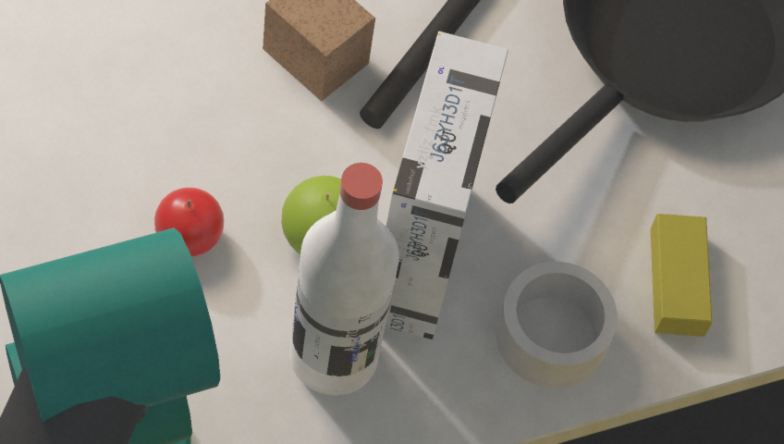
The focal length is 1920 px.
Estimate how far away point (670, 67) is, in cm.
181.6
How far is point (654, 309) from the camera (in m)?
1.69
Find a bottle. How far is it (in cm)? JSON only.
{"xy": [344, 289], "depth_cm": 146.0}
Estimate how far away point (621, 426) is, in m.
2.55
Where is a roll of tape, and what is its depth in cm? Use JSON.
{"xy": [569, 290], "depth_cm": 167.4}
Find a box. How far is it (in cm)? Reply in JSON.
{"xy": [439, 176], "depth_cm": 147.4}
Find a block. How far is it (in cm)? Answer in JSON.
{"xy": [680, 275], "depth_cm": 167.9}
